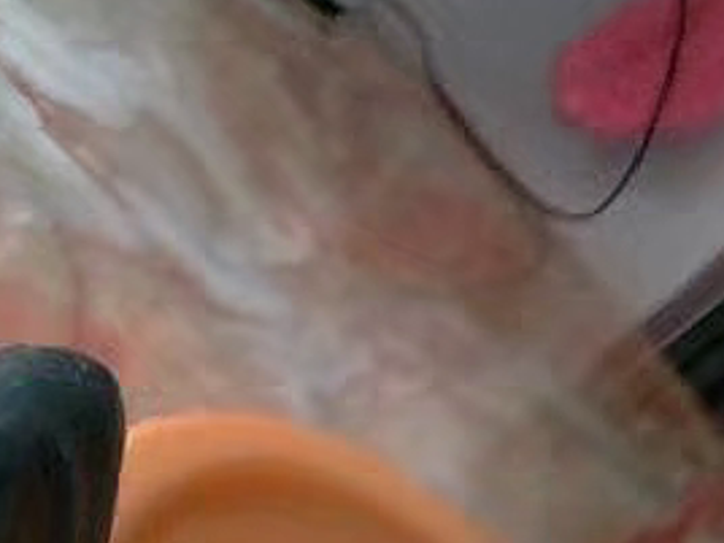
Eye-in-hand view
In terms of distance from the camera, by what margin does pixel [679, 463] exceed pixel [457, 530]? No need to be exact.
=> 362 millimeters
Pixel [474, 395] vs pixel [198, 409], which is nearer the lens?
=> Pixel [198, 409]
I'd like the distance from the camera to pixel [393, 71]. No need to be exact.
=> 768 millimeters
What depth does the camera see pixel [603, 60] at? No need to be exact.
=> 870 millimeters
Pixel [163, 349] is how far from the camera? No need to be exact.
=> 286 millimeters
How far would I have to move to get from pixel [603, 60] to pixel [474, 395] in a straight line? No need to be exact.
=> 516 millimeters
